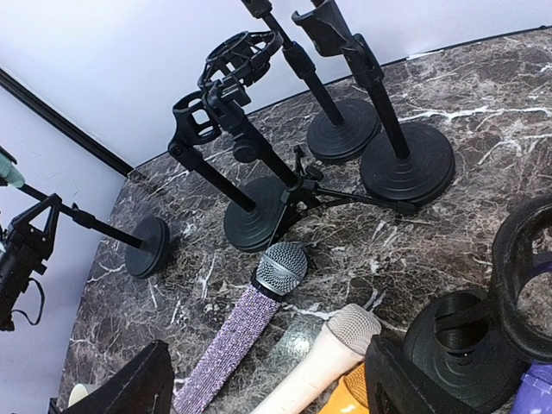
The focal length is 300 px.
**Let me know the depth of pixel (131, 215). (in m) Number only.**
0.665

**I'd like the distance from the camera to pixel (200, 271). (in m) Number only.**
0.424

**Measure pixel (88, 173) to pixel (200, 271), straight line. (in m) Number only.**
0.591

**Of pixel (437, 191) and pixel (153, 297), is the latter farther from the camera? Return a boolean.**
True

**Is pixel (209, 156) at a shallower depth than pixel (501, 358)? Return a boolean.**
False

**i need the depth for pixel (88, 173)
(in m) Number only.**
0.770

